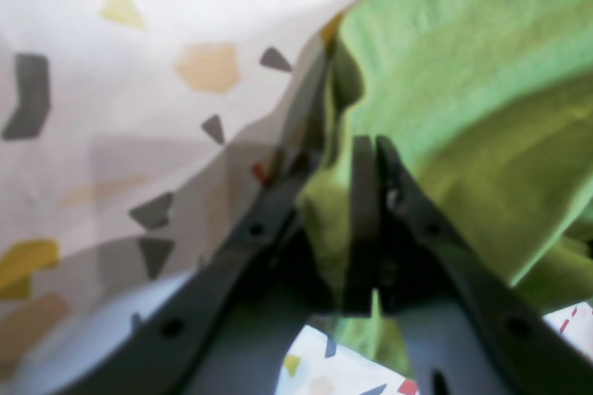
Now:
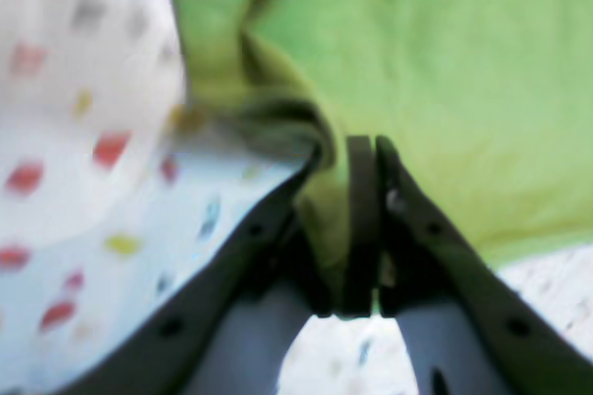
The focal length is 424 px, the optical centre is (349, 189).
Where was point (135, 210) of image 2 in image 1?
out of view
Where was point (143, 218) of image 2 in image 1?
out of view
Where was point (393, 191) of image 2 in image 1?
on the gripper
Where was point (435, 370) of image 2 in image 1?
on the gripper
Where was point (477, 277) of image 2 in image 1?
on the gripper
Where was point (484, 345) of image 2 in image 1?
on the gripper
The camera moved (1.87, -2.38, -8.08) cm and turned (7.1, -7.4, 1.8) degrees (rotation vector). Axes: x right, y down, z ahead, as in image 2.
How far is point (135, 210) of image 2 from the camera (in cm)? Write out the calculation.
Same point in image 1: out of view, so can't triangulate
Estimated depth ~ 14.7 cm
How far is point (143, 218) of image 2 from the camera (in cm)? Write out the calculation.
Same point in image 1: out of view, so can't triangulate
Estimated depth ~ 14.9 cm
